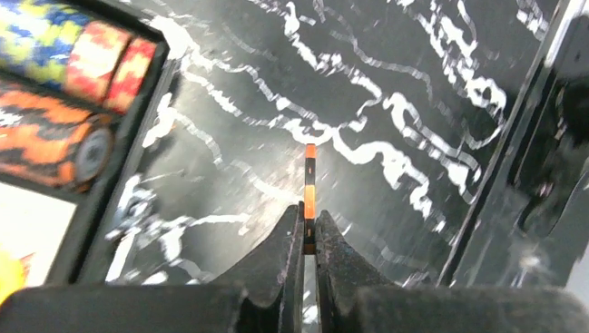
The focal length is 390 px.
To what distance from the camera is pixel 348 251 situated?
97 millimetres

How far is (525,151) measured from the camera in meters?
0.330

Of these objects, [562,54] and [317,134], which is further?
[562,54]

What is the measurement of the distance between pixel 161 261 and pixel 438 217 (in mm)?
203

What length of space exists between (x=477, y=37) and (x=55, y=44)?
12.08 inches

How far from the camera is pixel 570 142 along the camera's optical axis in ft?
1.125

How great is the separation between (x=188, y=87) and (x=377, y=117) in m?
0.134

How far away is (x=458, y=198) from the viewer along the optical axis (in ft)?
1.015

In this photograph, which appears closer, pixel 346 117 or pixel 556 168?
pixel 346 117

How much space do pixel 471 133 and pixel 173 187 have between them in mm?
236

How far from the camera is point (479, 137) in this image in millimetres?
320

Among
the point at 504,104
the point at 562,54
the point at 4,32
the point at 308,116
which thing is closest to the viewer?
the point at 4,32

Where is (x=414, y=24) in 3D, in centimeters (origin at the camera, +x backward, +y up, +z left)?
(-30.6, 11.3, -9.5)

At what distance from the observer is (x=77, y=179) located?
189 mm

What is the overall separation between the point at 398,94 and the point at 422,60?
37mm

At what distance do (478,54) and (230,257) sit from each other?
26.1 centimetres

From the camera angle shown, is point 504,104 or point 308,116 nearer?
point 308,116

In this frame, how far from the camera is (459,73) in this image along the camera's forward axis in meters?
0.318

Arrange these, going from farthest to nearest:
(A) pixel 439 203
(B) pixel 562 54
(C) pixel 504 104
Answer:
(B) pixel 562 54, (C) pixel 504 104, (A) pixel 439 203

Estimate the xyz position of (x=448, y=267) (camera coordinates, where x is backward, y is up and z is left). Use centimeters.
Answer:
(-30.3, -8.0, -12.2)

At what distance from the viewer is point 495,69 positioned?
331mm

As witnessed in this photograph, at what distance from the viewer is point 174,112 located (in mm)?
243

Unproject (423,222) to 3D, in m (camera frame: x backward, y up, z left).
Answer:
(-0.297, -0.043, -0.099)
